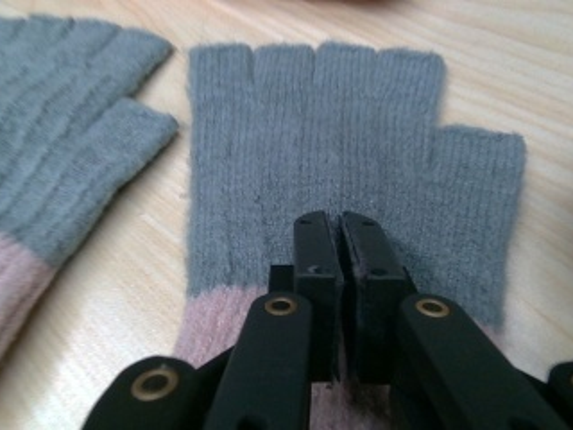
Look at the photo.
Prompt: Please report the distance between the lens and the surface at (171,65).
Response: In camera coordinates, the surface at (171,65) has a depth of 6.5 inches.

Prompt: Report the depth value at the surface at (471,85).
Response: The camera sees the surface at (471,85) at a depth of 5.6 inches.

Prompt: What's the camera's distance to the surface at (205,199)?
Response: In this image, the depth of the surface at (205,199) is roughly 4.6 inches.

